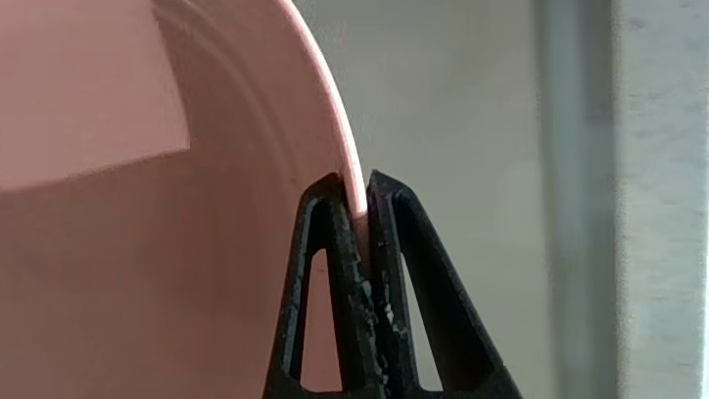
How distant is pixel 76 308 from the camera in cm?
18.5

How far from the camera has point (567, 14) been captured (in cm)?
29.7

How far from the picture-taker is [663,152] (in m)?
0.28

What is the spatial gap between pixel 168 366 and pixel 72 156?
6.7 cm

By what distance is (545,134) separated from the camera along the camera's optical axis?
0.32m

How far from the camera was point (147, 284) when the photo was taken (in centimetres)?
18.0

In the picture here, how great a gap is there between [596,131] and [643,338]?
104mm

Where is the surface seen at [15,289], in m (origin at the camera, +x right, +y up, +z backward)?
(-0.104, -0.028, -0.188)

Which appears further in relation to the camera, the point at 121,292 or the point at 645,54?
the point at 645,54

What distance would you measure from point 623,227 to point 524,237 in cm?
5.4

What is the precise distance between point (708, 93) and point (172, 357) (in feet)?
0.76

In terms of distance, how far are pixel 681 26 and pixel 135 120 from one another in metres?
0.21

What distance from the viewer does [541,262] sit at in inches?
13.52

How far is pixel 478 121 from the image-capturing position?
13.00 inches

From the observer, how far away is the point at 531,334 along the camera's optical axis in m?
0.36

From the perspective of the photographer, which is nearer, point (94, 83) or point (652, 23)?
point (94, 83)

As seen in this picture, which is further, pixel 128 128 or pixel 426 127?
pixel 426 127

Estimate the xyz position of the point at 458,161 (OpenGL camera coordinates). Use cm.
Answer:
(5.4, 2.0, -34.1)

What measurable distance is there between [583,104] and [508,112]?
3.5cm

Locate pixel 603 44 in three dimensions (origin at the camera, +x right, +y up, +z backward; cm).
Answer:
(10.9, 6.8, -28.8)

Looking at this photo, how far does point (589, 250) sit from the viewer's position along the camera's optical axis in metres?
0.33
